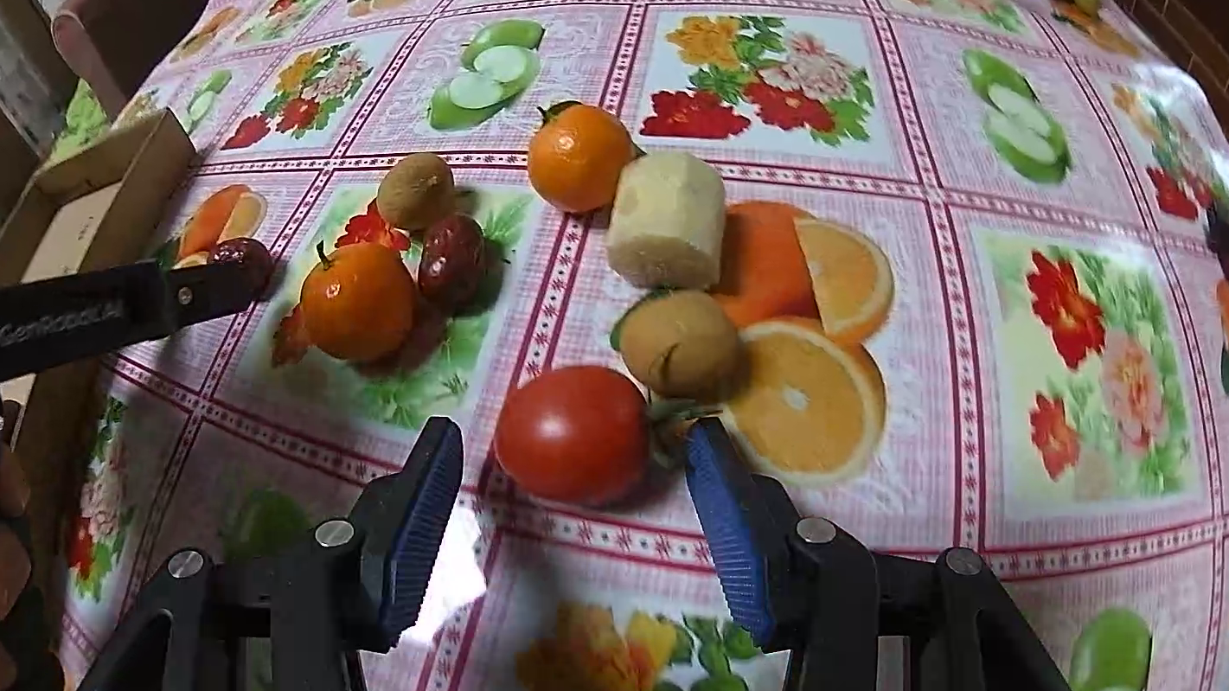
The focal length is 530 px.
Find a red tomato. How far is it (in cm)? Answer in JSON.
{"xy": [571, 446], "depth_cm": 10.6}
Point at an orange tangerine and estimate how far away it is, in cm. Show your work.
Location: (579, 156)
Endpoints: (549, 204), (603, 110)
Size in the image = √((603 - 549)² + (204 - 110)²) = 108 px
Physical size ≈ 3.3 cm
Distance from the camera = focal length · physical size / size in the image = 530 · 3.3 / 108 = 16.2 cm
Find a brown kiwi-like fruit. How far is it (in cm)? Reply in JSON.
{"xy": [683, 342], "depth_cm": 11.8}
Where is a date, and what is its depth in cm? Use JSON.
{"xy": [451, 256], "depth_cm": 15.4}
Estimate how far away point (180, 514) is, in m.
0.14
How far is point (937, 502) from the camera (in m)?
0.10
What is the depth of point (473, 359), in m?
0.15
